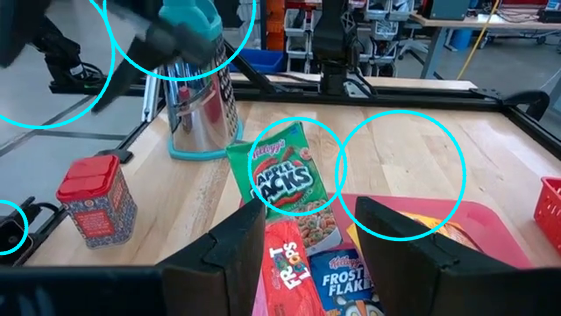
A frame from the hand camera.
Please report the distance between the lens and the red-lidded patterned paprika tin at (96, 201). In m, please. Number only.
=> 0.28
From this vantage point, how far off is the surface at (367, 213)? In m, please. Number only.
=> 0.09
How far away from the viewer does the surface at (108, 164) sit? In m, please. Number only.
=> 0.31
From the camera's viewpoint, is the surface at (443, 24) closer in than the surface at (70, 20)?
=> yep
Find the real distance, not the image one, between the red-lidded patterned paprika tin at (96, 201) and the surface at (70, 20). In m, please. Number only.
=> 5.28
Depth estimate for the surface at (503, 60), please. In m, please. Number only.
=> 3.38
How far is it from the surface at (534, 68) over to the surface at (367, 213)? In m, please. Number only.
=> 4.27
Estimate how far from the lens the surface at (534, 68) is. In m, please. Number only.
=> 3.15
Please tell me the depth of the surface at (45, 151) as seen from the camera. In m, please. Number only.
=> 1.83
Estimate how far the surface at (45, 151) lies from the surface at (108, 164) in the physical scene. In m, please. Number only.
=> 2.04
